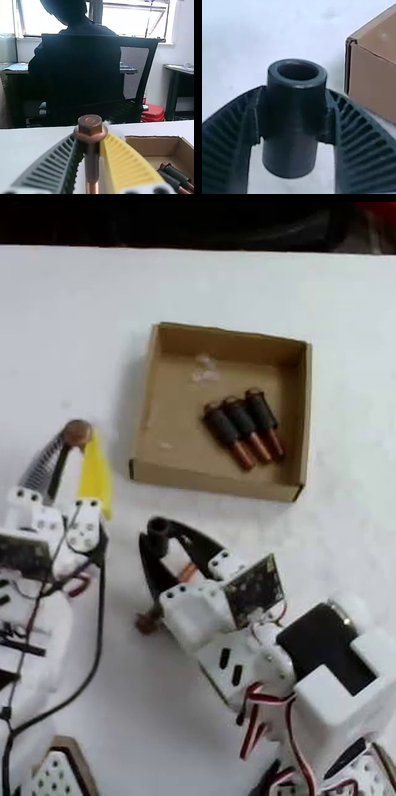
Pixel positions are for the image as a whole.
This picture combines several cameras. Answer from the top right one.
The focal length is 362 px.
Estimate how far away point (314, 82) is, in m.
0.12
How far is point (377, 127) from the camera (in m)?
0.11
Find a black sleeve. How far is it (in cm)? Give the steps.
Location: (292, 111)
Endpoints: (286, 178), (299, 59)
Size in the image = √((299 − 286)² + (178 − 59)²) = 120 px
True size ≈ 4.4 cm
Depth = focal length × true size / size in the image = 362 × 4.4 / 120 = 13.3 cm
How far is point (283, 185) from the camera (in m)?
0.18
